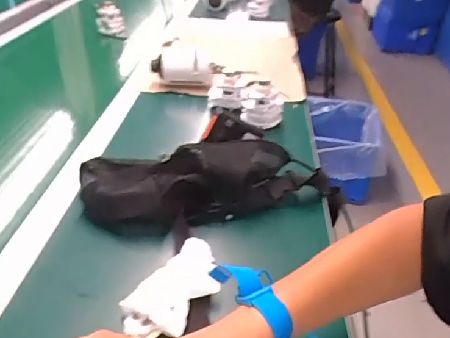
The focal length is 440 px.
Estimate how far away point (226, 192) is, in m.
0.541
